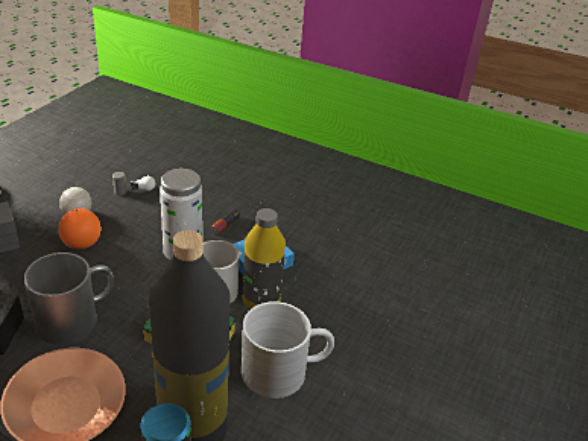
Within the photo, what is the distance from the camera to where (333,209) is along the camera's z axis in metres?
1.240

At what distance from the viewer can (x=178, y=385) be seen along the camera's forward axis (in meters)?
0.724

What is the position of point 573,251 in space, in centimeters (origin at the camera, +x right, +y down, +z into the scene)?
(47.8, 5.3, 119.5)

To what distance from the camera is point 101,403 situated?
84.7cm

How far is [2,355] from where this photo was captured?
897mm

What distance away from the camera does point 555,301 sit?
1.089m

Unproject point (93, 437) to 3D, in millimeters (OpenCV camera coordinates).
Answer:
(-246, 266, 787)

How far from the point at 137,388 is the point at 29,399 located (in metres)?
0.142

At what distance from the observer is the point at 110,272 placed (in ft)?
3.127

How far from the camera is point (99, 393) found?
860mm

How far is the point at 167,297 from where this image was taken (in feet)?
2.179

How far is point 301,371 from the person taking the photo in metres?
0.884

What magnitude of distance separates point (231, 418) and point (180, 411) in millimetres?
170

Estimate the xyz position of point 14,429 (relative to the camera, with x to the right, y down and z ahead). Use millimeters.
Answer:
(-347, 260, 786)
